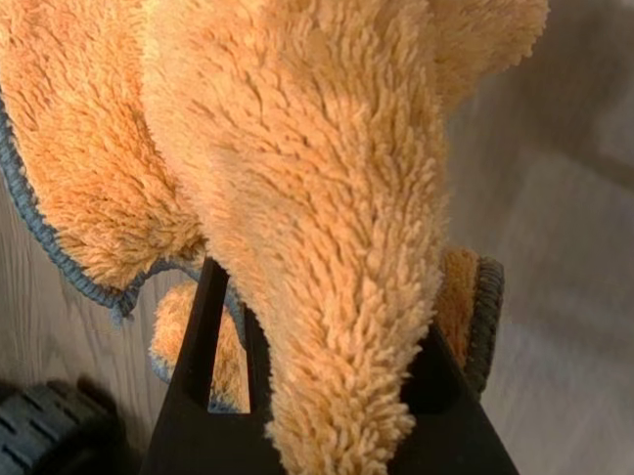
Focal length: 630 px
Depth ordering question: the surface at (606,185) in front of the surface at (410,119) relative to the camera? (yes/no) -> No
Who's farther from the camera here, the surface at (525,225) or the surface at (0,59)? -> The surface at (525,225) sits farther back.
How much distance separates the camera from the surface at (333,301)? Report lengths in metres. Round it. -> About 0.07 metres from the camera.
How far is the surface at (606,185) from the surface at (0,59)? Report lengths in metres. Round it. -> 0.19 metres or so.
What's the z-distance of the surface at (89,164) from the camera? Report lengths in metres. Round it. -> 0.10 metres from the camera.
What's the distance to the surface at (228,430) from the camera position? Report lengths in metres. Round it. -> 0.08 metres.
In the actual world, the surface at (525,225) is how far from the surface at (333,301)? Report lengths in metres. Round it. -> 0.19 metres or so.
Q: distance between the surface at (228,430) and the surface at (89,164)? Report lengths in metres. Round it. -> That's roughly 0.05 metres.
